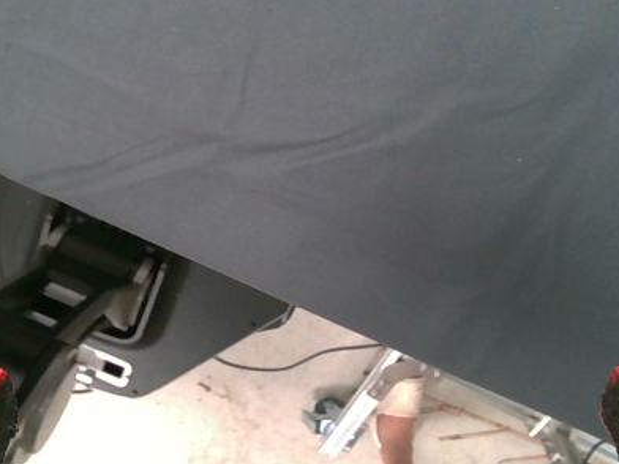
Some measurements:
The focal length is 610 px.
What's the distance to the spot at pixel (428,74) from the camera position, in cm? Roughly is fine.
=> around 27 cm
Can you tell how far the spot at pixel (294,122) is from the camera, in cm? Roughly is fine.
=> around 28 cm
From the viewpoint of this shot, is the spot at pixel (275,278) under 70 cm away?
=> yes
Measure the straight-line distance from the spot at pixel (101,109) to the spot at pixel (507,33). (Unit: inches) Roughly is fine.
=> around 7 in
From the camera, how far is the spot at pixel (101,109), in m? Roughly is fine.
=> around 0.28 m
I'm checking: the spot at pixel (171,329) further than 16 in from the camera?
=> yes
